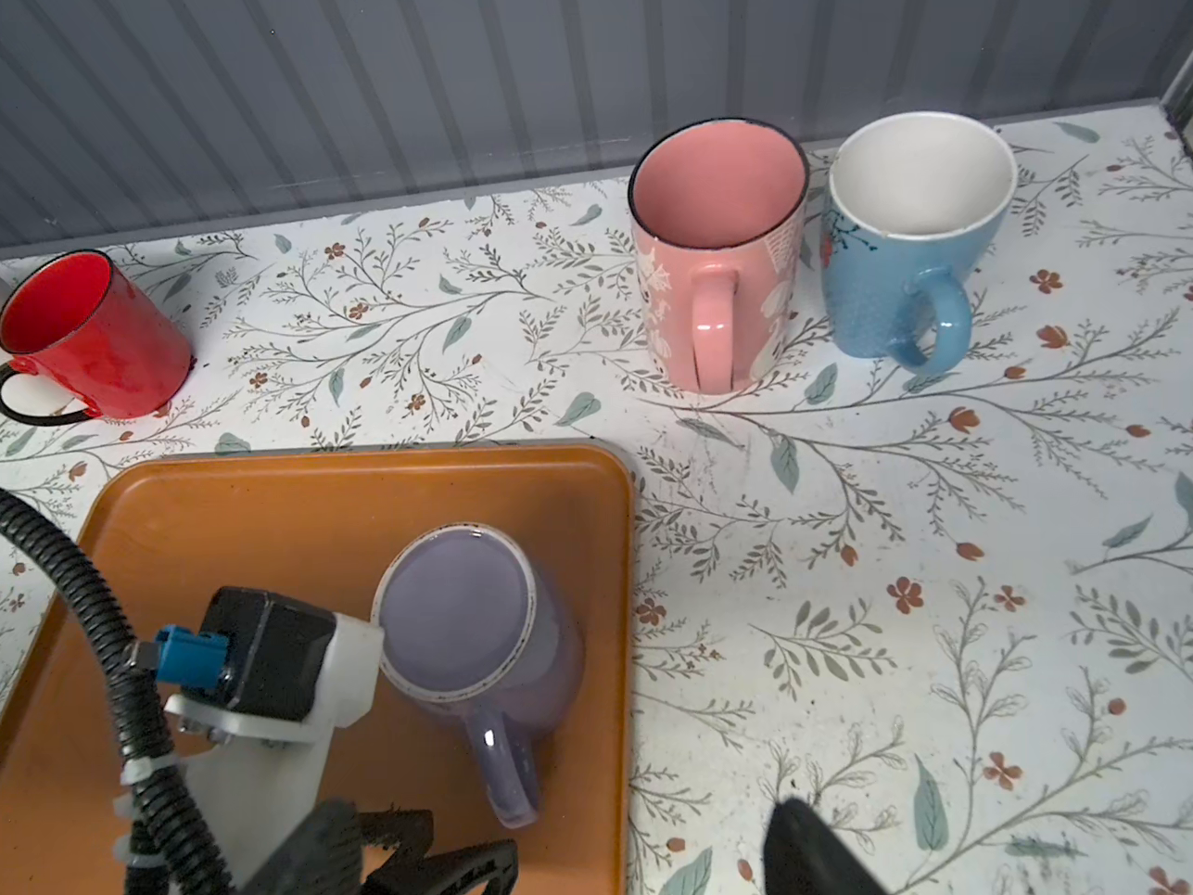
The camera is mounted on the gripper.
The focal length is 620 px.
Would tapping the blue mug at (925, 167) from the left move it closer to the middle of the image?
no
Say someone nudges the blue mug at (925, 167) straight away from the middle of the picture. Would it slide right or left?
right
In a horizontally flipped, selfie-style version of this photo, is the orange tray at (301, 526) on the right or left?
right
